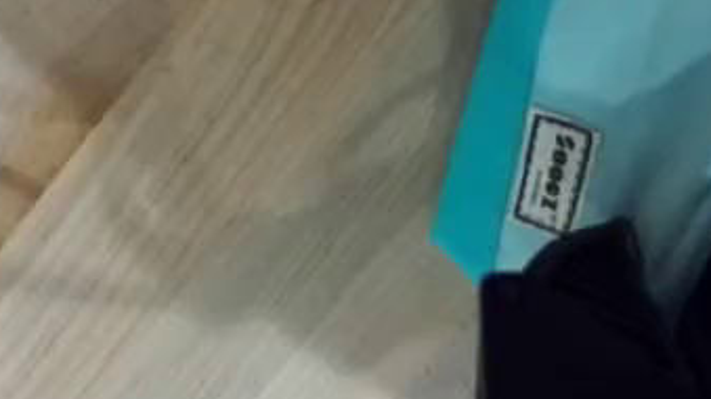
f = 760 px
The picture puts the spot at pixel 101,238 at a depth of 22.6 cm.
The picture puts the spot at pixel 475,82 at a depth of 22.4 cm.
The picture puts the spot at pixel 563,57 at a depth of 19.2 cm.
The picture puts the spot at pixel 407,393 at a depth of 28.2 cm.
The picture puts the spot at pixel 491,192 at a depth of 22.1 cm.
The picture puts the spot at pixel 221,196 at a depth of 23.0 cm.
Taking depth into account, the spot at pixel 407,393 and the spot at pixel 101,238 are 12.1 cm apart.
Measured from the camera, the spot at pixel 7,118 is 20.7 cm away.
